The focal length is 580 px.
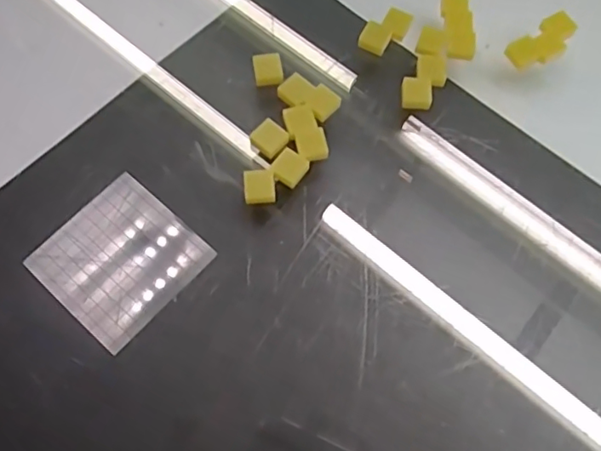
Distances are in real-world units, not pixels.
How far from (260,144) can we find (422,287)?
26.24 inches

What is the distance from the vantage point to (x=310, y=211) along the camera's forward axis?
3.239ft

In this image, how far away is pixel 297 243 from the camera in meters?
0.988

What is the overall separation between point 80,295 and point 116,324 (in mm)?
205

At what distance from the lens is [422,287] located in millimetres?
835

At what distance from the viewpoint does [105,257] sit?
2620mm

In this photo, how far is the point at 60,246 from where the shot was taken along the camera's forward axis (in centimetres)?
259.6

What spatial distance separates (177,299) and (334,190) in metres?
1.696

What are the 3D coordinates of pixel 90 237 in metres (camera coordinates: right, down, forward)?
(-0.940, 0.055, 2.618)

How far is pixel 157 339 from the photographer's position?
256.2cm

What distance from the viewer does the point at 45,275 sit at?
254.2cm

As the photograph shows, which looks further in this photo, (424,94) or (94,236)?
(94,236)

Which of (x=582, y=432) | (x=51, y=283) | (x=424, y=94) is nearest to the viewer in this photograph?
(x=424, y=94)

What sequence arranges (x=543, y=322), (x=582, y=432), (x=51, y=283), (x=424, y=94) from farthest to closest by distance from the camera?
(x=51, y=283), (x=543, y=322), (x=582, y=432), (x=424, y=94)

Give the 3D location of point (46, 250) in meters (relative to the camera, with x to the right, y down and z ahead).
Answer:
(-1.108, 0.110, 2.549)

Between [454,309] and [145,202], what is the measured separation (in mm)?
2060

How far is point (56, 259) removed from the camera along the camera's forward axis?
2.543 meters

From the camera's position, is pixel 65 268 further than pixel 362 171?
Yes

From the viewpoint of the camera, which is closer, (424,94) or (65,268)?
(424,94)

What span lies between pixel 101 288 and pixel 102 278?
0.058 m

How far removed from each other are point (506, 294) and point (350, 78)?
1.480 ft

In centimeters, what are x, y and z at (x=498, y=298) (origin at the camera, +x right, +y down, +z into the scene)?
(32.8, 12.1, 97.0)

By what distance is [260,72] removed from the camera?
0.219 m
